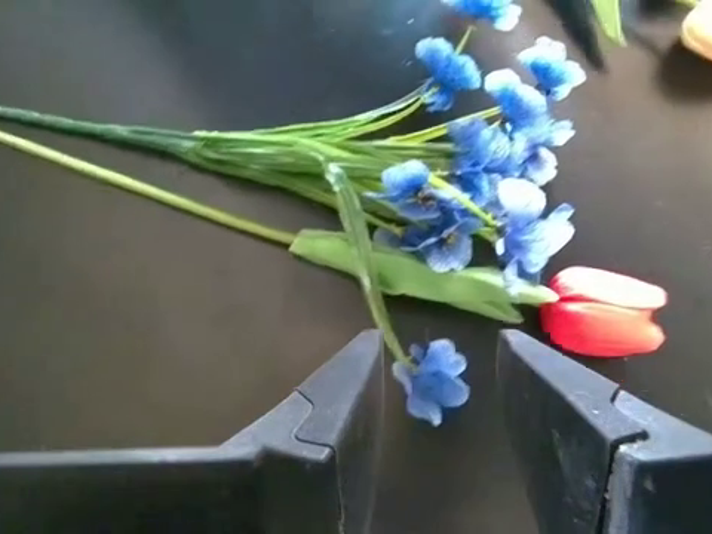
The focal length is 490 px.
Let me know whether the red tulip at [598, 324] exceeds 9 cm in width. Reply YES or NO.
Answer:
NO
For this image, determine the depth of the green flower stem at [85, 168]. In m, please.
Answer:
Depth: 0.229 m.
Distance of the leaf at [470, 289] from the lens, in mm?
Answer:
Its depth is about 187 mm.
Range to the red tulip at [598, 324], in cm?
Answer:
That's 17.9 cm.
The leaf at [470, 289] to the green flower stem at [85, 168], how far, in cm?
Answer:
That's roughly 19.1 cm.
